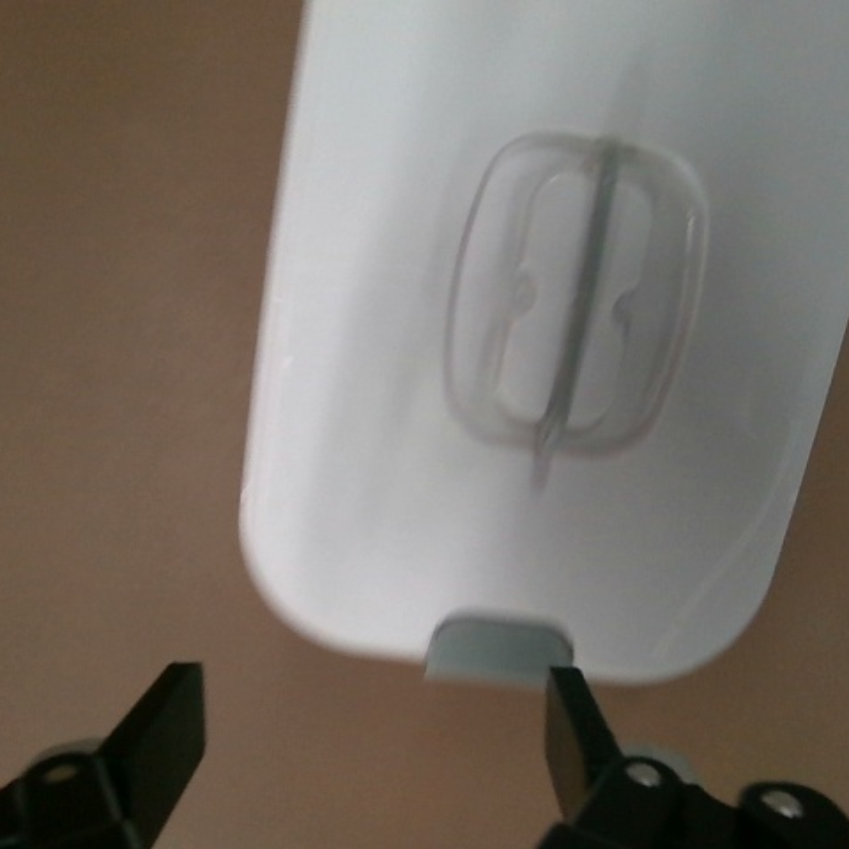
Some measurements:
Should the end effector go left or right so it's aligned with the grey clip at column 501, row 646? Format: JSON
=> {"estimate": "right"}
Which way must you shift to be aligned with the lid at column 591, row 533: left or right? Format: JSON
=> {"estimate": "right"}
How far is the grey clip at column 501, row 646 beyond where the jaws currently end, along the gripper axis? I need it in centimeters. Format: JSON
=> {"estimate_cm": 12.9}
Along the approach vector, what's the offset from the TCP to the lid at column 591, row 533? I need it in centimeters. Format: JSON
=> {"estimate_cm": 12.9}
